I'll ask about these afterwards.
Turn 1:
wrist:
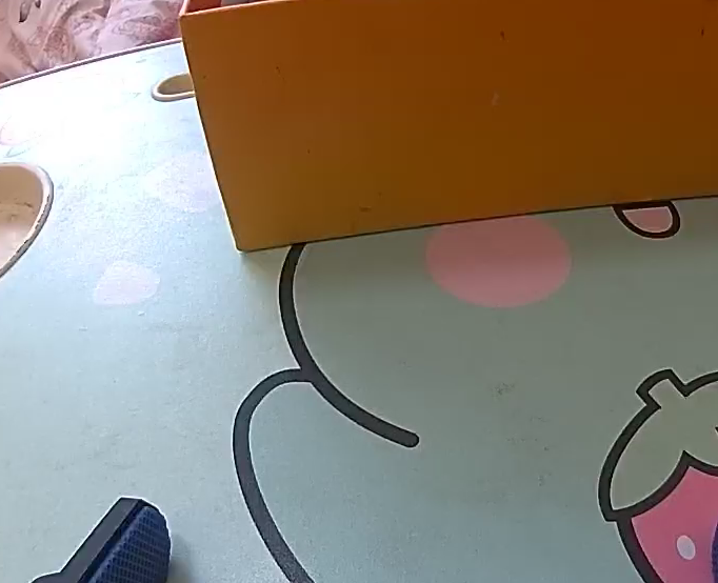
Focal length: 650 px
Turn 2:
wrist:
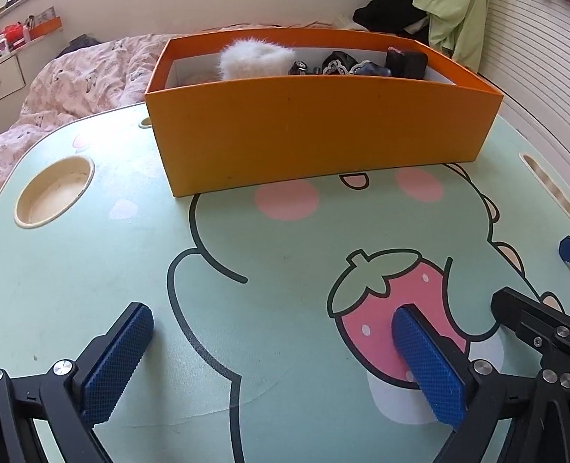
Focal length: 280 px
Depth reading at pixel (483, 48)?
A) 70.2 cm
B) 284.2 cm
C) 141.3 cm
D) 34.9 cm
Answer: A
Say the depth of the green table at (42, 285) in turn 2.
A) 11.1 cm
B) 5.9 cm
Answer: A
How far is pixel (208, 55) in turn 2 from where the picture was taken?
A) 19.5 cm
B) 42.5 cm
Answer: A
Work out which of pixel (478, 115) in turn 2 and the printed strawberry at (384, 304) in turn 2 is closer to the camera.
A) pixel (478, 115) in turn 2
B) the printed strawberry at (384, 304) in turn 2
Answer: B
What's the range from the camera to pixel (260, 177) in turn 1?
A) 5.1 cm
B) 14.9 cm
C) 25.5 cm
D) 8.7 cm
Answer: B
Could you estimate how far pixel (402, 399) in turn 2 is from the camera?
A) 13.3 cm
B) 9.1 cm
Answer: B
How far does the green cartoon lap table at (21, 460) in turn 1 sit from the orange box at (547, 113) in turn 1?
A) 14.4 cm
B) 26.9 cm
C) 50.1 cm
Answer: A
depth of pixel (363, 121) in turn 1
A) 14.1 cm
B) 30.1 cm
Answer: A
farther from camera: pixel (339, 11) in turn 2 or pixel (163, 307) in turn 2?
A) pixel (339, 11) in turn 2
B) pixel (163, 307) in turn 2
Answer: A
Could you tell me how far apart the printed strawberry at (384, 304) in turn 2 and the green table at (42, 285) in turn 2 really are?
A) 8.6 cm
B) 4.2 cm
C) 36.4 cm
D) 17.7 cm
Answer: D
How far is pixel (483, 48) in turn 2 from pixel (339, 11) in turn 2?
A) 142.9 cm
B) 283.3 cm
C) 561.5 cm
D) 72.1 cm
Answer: D
